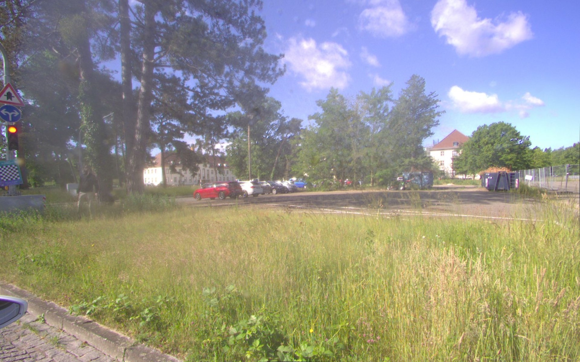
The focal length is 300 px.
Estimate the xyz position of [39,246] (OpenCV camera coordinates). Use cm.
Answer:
(-481, 111, 568)

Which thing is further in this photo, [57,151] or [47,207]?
[57,151]

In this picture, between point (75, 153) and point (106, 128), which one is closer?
point (106, 128)

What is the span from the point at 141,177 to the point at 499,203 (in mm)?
17370

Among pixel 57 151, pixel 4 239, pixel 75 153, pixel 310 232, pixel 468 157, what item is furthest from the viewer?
pixel 468 157

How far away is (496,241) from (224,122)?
1556cm

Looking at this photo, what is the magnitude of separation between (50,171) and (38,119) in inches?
411

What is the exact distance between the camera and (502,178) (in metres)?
25.8

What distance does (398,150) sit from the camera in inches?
1211

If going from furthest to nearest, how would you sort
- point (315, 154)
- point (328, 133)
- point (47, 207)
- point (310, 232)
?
point (315, 154) > point (328, 133) > point (47, 207) > point (310, 232)

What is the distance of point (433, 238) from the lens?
496cm

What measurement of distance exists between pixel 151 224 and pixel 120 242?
1.71m

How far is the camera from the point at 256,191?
25.8 metres

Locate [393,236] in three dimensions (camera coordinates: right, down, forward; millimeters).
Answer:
(1752, 813, 5024)

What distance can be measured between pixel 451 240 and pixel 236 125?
15.9 metres

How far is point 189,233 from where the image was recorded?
18.8ft

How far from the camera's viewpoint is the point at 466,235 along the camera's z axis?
4448 mm

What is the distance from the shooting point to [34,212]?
9418 millimetres

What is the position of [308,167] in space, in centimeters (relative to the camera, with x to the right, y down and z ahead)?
(202, -208, 3340)

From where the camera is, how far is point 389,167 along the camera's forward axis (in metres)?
28.3

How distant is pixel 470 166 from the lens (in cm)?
6815

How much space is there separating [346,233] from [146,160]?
11.9 meters

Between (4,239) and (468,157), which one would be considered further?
(468,157)
